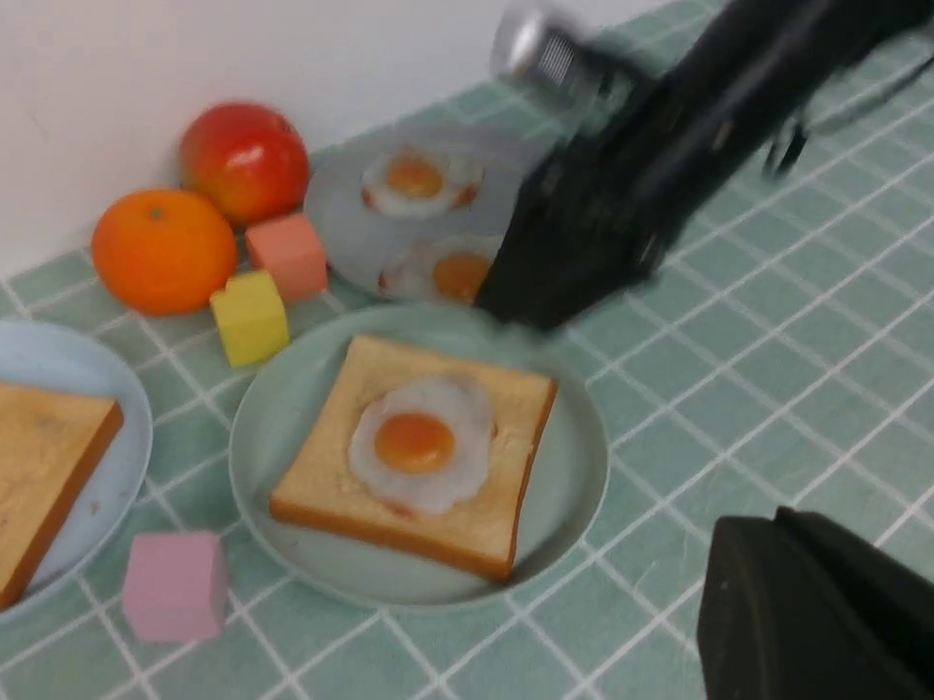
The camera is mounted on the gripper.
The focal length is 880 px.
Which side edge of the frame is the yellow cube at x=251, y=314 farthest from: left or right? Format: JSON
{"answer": "right"}
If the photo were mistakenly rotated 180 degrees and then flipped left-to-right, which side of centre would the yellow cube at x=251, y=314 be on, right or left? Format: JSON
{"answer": "left"}
